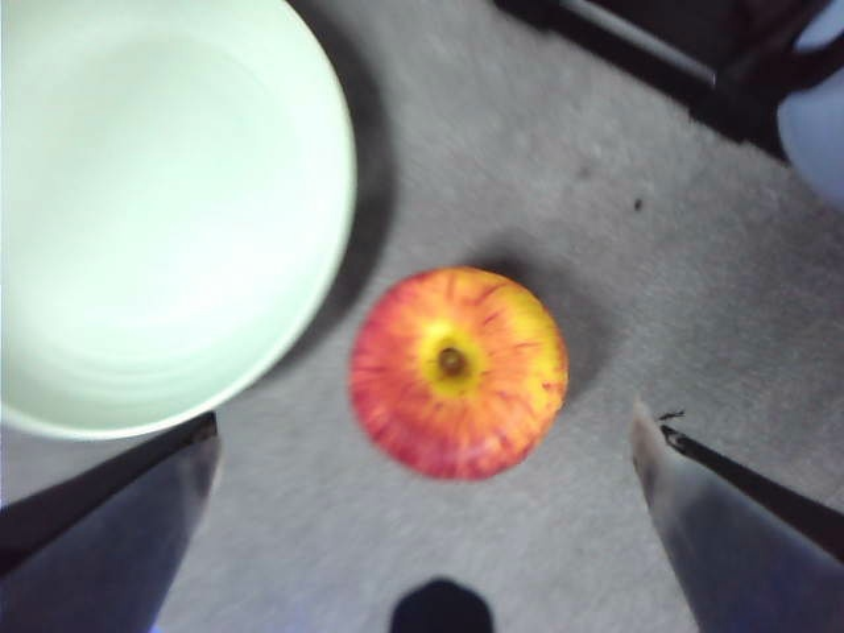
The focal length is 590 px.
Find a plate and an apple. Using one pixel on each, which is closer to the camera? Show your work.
Plate: pixel (180, 145), depth ≈ 25.8 cm
Apple: pixel (458, 375), depth ≈ 18.4 cm
Comparison: 18.4 < 25.8
Closer: apple
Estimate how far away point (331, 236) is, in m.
0.227
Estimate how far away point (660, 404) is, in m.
0.233
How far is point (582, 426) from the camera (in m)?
0.236
